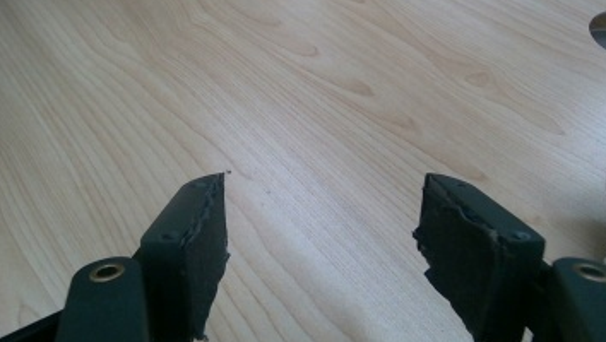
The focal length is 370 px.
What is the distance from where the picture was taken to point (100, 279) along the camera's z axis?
65 mm

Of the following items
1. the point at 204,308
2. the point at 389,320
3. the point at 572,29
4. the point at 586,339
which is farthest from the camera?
the point at 572,29

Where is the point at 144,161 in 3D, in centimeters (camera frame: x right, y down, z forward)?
(-9.4, -0.6, 21.7)

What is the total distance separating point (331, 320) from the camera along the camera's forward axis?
16.8cm

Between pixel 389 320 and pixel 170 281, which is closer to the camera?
pixel 170 281

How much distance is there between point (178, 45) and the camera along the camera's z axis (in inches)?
10.55

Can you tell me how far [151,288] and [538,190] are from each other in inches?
7.86

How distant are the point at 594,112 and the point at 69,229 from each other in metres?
0.307

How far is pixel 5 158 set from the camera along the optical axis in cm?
22.2

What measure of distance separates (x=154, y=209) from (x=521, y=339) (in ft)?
0.585

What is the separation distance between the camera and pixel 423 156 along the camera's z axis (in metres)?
0.211

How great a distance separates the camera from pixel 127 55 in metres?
0.264

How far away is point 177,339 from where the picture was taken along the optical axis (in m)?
0.074

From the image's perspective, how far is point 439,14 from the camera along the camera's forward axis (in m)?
0.274

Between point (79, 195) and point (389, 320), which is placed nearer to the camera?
point (389, 320)

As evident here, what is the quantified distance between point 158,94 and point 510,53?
0.770 ft

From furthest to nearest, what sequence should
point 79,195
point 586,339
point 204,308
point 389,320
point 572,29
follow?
point 572,29 > point 79,195 > point 389,320 > point 204,308 > point 586,339

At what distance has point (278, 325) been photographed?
16.7 cm

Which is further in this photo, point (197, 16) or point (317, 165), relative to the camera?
point (197, 16)

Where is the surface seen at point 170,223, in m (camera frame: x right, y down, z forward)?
(-0.028, 0.011, 0.076)

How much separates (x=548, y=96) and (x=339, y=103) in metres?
0.127

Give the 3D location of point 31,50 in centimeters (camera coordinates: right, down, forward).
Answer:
(-20.3, -9.0, 27.2)

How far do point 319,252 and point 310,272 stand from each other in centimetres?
1.1
